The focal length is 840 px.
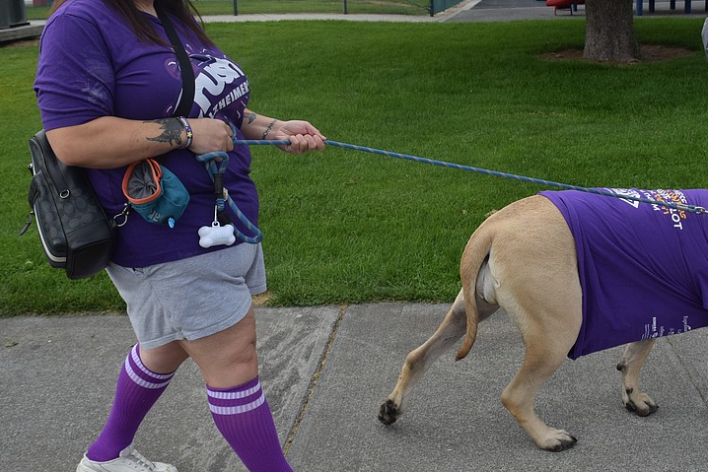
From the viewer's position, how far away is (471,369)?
387cm

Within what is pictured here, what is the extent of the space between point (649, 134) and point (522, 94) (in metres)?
2.33

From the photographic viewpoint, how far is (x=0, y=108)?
10.4 m

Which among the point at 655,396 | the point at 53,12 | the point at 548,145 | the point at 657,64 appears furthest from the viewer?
the point at 657,64

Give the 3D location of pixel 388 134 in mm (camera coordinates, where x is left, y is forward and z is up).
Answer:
(-329, 8045, 977)

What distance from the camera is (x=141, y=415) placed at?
308 centimetres

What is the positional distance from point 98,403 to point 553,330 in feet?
6.65

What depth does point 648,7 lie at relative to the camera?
69.1ft

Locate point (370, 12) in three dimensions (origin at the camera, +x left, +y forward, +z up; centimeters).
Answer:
(-40, 2069, 558)

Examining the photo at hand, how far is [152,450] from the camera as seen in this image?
3.39m

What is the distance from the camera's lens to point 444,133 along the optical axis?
312 inches

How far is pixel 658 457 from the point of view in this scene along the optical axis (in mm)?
3108

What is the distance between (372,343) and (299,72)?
799 centimetres

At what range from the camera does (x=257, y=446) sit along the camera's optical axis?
8.94 ft

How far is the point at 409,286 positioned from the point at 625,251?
1.88 meters

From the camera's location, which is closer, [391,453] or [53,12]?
[53,12]

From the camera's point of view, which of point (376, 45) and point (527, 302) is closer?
point (527, 302)

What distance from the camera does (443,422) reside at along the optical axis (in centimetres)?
346

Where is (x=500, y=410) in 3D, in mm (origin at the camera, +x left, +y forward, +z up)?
(-610, 3502, -723)

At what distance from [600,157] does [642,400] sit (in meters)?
3.62

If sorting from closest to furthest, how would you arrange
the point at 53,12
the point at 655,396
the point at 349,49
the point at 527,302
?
the point at 53,12 → the point at 527,302 → the point at 655,396 → the point at 349,49

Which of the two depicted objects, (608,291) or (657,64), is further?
(657,64)

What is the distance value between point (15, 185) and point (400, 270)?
381 cm
